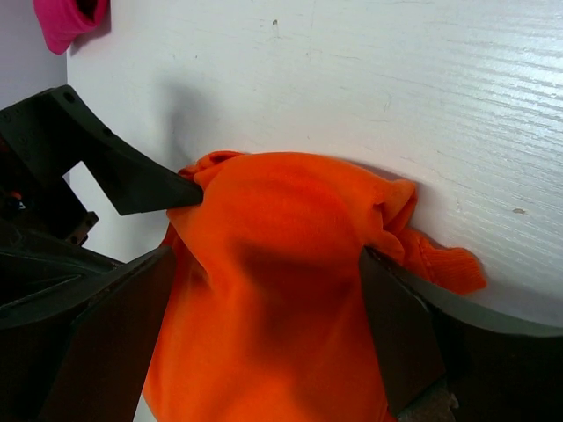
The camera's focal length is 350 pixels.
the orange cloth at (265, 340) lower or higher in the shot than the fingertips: Lower.
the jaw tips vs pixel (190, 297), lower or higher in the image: Higher.
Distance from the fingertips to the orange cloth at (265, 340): 4.4 centimetres.
